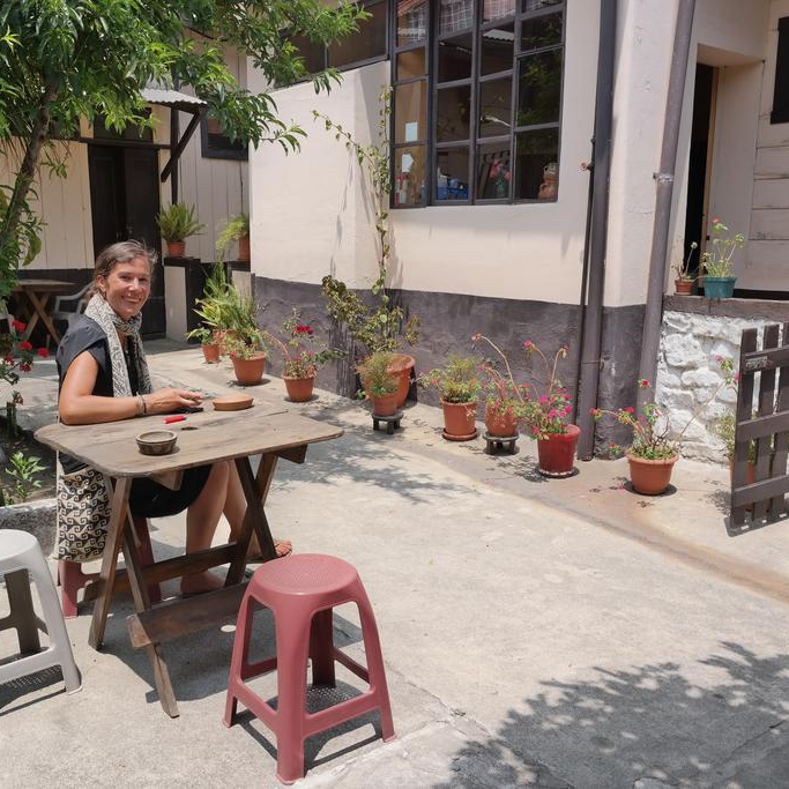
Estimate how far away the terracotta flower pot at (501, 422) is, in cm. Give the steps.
Endpoints: (484, 420), (518, 420)
Real size ≈ 25.6 cm
Size in the image = 518 − 484 = 34 px
Focal length ≈ 830 px
Depth = focal length × real size ÷ size in the image = 830 × 25.6 ÷ 34 = 624.9 cm
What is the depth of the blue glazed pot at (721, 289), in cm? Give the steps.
Endpoints: (702, 287), (734, 287)
Real size ≈ 22.0 cm
Size in the image = 734 − 702 = 32 px
Depth = focal length × real size ÷ size in the image = 830 × 22.0 ÷ 32 = 570.6 cm
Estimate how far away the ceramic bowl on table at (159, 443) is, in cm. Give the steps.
Endpoints: (136, 443), (177, 443)
Real size ≈ 13.8 cm
Size in the image = 177 − 136 = 41 px
Depth = focal length × real size ÷ size in the image = 830 × 13.8 ÷ 41 = 279.4 cm
